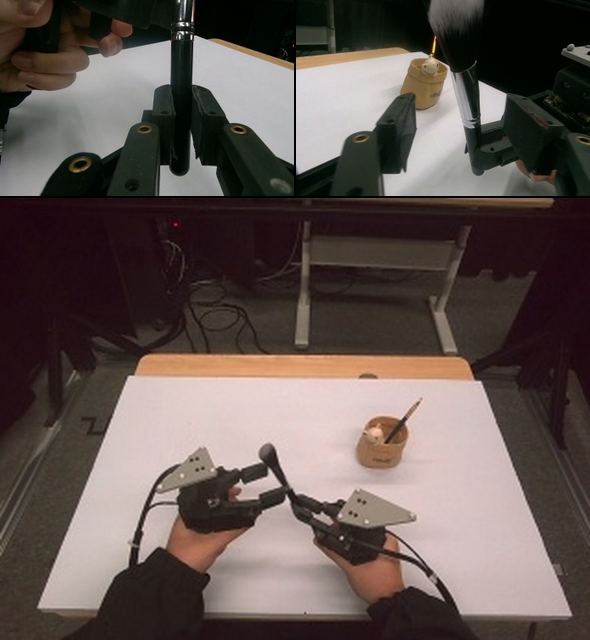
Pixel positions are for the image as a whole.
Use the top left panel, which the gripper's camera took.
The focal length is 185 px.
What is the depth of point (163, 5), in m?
0.138
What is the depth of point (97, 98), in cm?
28.8
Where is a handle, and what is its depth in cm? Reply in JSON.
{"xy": [180, 69], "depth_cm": 8.4}
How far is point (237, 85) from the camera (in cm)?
32.9
